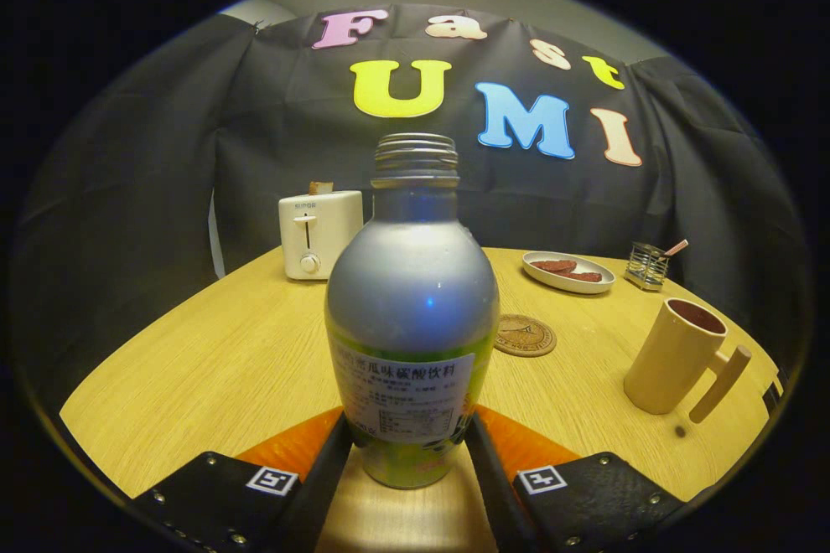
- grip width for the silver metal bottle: 5.5 centimetres
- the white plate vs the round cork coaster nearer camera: the round cork coaster
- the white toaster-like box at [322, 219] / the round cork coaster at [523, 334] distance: 33.1 centimetres
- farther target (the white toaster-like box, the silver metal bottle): the white toaster-like box
